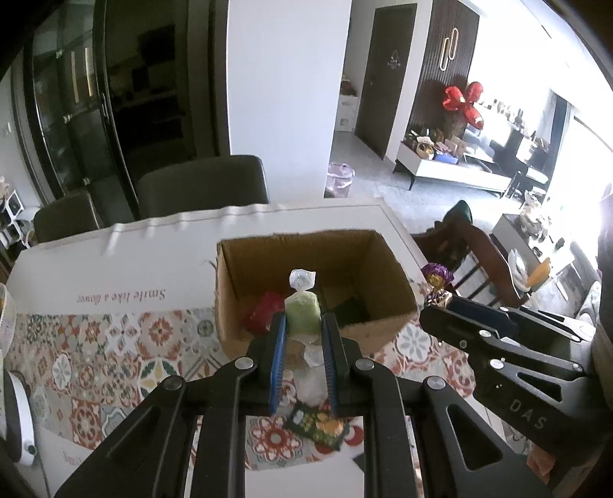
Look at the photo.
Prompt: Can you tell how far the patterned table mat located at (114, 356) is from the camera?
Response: 0.303 m

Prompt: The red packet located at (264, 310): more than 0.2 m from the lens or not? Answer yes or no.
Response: yes

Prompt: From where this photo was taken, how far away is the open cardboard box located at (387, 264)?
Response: 0.322 m

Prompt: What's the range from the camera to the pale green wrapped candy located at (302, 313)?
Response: 0.118 m

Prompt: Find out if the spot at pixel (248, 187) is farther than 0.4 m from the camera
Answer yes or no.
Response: yes

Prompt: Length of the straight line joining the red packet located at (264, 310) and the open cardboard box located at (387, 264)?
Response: 0.201 m

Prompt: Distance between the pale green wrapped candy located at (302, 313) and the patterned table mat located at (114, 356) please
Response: 0.422 m

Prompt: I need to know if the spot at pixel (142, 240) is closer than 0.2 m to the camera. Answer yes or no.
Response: no

